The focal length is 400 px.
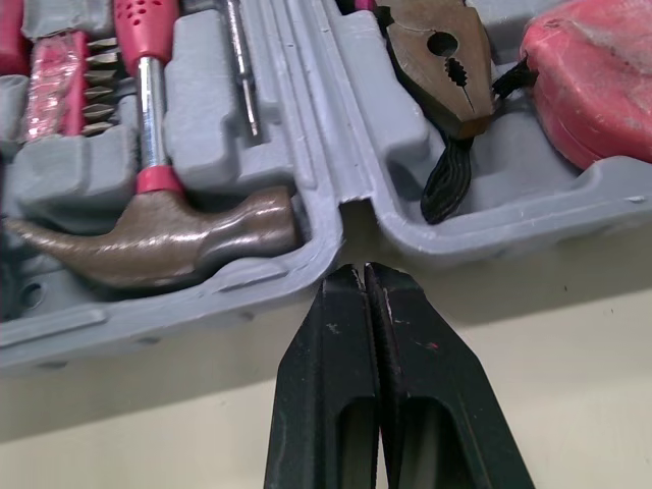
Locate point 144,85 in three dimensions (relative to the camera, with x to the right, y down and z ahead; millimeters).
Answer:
(-58, -49, 125)

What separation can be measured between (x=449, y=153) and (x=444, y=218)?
1.8cm

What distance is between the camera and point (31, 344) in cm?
9.2

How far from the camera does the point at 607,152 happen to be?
3.74 inches

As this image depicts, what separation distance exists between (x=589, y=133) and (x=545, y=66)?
23 mm

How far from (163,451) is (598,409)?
9.9cm

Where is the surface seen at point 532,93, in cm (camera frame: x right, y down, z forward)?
(5.7, -4.2, 11.1)

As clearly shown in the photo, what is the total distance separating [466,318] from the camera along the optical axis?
0.309 ft

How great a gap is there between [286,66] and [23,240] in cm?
9.0

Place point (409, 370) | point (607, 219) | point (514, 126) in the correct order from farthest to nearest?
point (514, 126) > point (607, 219) > point (409, 370)

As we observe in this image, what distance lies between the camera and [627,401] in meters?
0.086

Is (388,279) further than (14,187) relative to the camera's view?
No

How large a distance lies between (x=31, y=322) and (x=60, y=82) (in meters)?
0.080

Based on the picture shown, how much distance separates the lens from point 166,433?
0.095m

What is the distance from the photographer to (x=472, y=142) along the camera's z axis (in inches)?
4.20

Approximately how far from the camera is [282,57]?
11.7 centimetres

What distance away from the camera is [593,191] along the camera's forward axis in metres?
0.090

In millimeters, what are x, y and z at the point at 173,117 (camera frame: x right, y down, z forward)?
(-46, -37, 117)

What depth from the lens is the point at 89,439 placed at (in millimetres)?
96

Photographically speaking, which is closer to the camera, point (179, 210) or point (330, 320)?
point (330, 320)

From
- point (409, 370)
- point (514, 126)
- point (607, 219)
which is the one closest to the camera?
point (409, 370)

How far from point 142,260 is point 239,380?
0.038 metres

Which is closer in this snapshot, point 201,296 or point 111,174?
point 201,296
